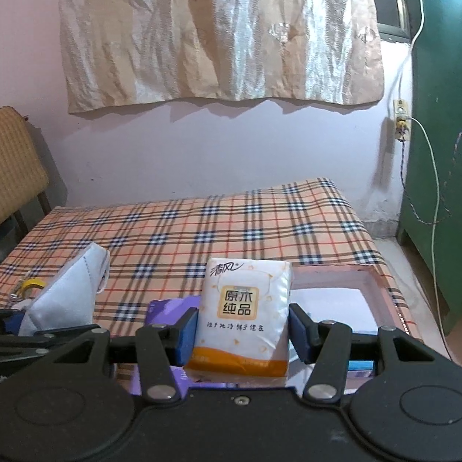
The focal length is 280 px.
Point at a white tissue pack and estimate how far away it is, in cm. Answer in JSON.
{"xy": [241, 336], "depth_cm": 12.2}
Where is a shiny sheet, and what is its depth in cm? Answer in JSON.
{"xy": [132, 44], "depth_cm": 79.3}
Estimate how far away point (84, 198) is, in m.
1.214
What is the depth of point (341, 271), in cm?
39.6
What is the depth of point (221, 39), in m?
0.766
